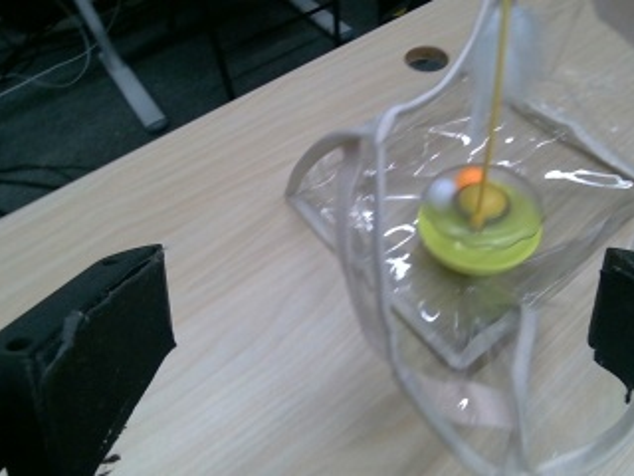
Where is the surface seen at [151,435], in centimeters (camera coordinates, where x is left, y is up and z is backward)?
(10.9, -13.0, -28.8)

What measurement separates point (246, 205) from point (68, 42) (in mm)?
1812

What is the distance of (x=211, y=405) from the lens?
29.4 cm

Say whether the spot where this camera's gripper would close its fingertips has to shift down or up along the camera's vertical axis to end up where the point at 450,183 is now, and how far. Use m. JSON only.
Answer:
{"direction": "up", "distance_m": 0.050}

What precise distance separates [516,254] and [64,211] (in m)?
0.390

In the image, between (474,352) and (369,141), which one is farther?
(474,352)

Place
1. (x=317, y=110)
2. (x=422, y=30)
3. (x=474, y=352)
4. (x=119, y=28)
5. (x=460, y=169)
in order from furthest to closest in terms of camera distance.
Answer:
(x=119, y=28) → (x=422, y=30) → (x=317, y=110) → (x=460, y=169) → (x=474, y=352)

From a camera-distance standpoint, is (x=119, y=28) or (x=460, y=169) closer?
(x=460, y=169)

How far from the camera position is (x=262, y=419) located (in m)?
0.286

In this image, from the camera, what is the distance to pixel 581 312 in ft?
0.988

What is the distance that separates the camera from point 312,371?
0.984 ft

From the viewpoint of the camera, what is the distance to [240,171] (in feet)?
1.353

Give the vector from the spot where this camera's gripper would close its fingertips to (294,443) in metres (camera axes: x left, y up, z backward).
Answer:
(0.030, -0.124, -0.163)

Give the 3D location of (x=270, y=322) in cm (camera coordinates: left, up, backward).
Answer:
(3.4, -6.3, -32.4)

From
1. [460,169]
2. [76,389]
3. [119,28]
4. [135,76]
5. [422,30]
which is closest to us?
[76,389]

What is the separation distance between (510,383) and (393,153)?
0.223 m

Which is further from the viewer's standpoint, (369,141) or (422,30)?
(422,30)

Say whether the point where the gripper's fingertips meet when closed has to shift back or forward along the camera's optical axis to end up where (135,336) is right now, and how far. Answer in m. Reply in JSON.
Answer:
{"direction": "back", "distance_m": 0.032}

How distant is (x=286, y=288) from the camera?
0.338 m

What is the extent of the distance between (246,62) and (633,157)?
4.699 feet

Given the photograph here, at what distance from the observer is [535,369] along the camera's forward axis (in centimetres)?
28.4

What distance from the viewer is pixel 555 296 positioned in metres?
0.309

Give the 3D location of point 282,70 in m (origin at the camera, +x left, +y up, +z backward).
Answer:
(0.120, 0.592, -1.529)

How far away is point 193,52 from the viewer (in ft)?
5.405

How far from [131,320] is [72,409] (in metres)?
0.018

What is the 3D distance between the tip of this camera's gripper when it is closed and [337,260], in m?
0.235

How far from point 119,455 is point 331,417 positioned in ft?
0.456
